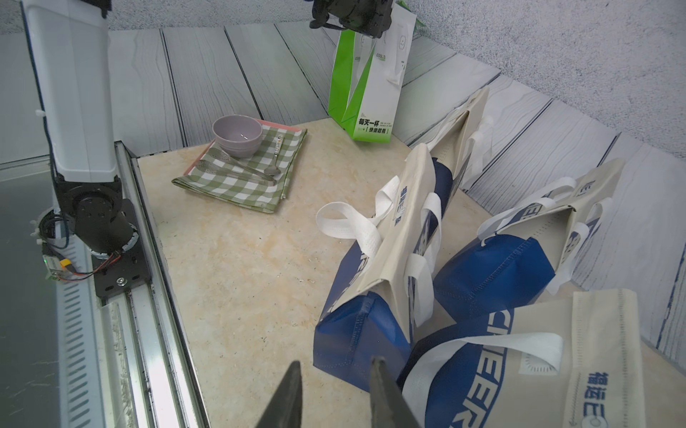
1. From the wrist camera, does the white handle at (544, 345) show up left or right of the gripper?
right
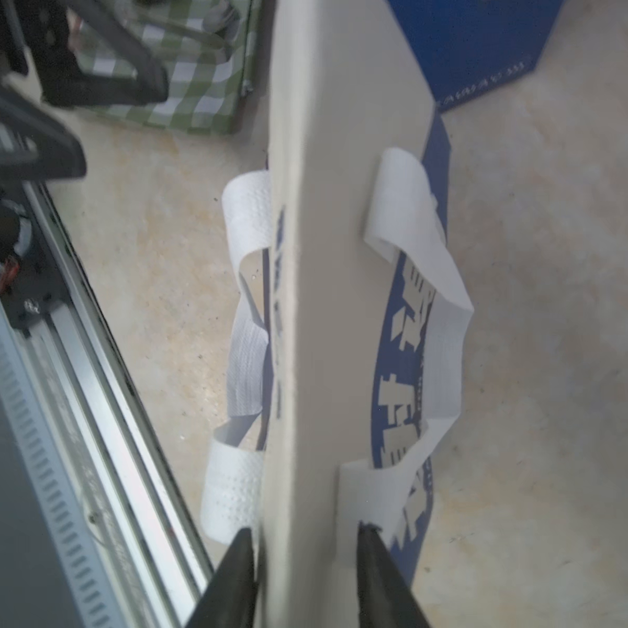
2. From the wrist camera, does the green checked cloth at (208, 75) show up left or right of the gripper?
left
